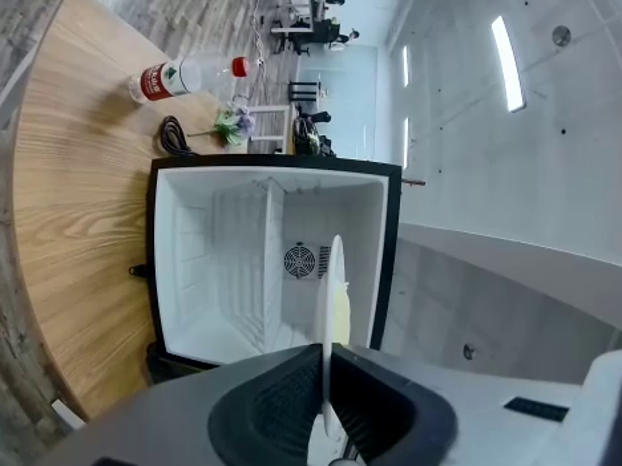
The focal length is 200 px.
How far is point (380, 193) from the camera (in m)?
0.32
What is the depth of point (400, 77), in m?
4.07
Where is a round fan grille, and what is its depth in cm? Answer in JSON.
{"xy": [298, 258], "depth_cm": 51.4}
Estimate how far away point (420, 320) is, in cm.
397.7
